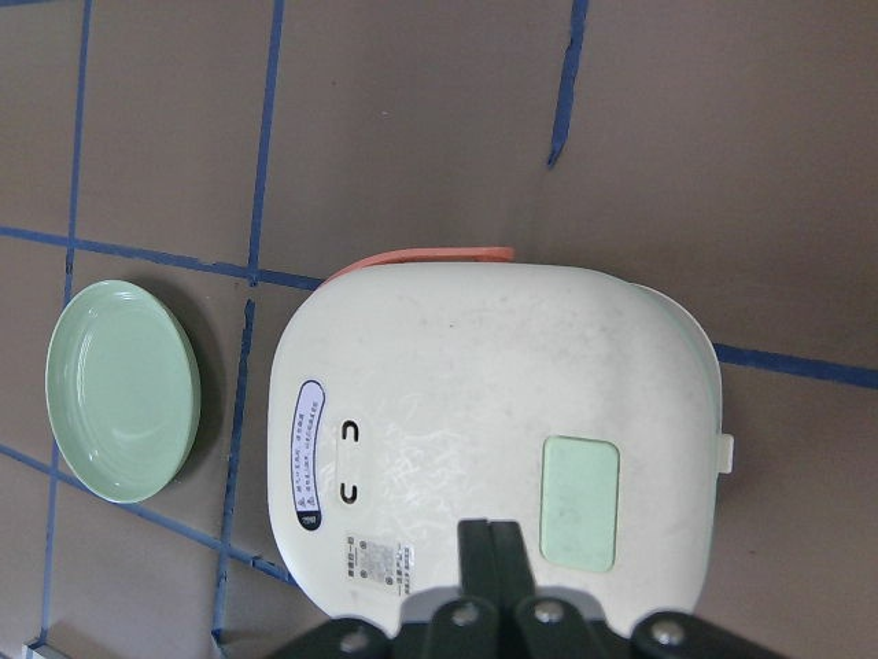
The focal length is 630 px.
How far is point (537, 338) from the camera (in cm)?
22.3
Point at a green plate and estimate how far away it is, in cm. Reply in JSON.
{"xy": [124, 390], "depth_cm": 58.5}
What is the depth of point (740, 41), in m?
0.351
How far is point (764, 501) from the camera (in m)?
0.355
